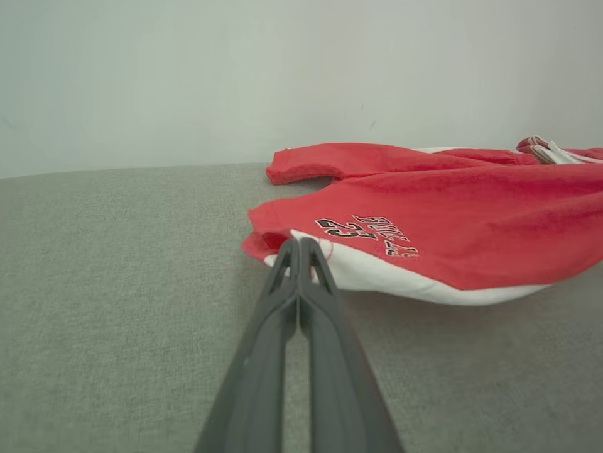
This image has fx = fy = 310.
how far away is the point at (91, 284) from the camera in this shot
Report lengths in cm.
I'd estimate 19.1 cm.

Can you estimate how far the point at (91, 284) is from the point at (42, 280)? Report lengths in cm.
Best guess: 3.4 cm.

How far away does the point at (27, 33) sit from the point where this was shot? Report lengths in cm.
Maybe 34.7 cm.

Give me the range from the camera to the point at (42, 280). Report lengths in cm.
Looks like 19.1 cm.

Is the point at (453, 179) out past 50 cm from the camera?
No

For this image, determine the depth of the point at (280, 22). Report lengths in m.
0.420 m or so.

